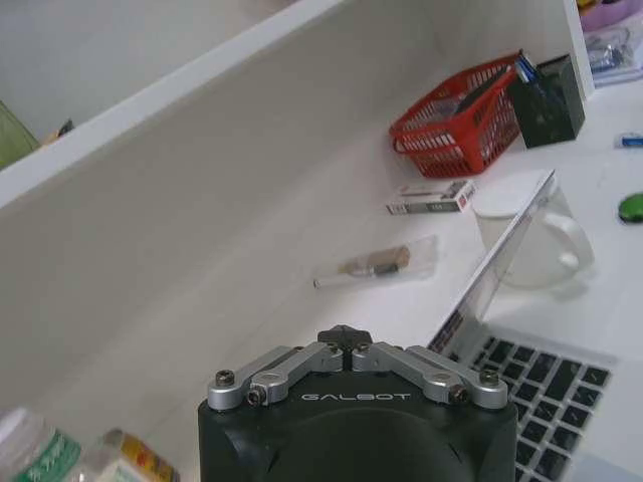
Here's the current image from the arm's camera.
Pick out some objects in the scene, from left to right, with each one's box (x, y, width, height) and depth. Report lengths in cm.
clear plastic packet: [313, 236, 125, 53]; 55.2 cm
small white box: [387, 180, 88, 35]; 61.0 cm
red plastic basket: [390, 54, 129, 124]; 62.6 cm
silver laptop: [428, 171, 188, 311]; 30.5 cm
white mug: [472, 171, 122, 117]; 36.1 cm
black pen holder: [508, 55, 77, 94]; 59.0 cm
clear plastic packet: [585, 12, 58, 74]; 71.1 cm

